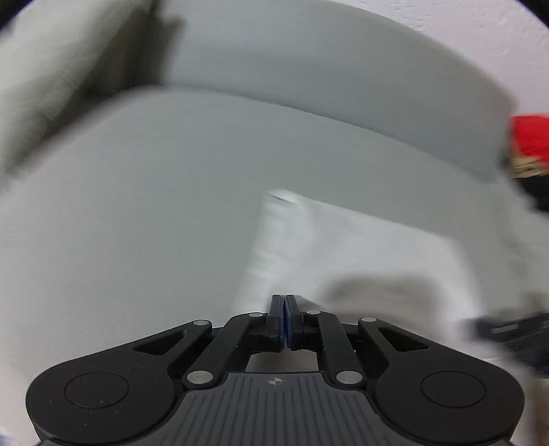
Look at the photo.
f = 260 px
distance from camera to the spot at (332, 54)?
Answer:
roughly 16.1 in
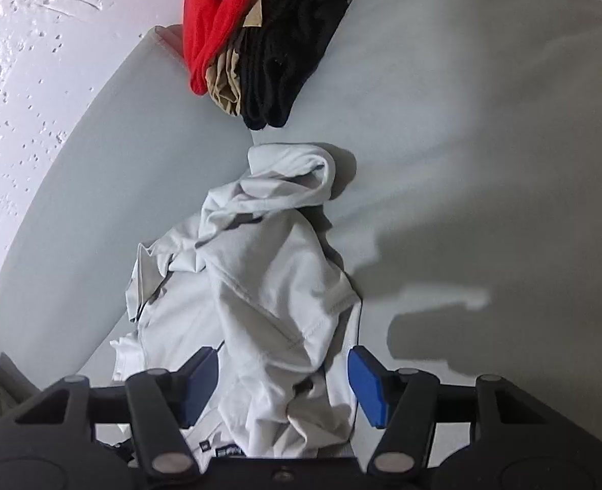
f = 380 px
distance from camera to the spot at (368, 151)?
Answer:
roughly 9.9 in
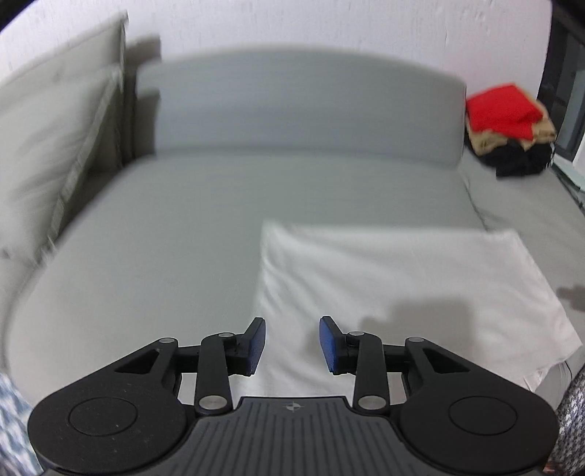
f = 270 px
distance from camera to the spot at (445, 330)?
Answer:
roughly 10.9 in
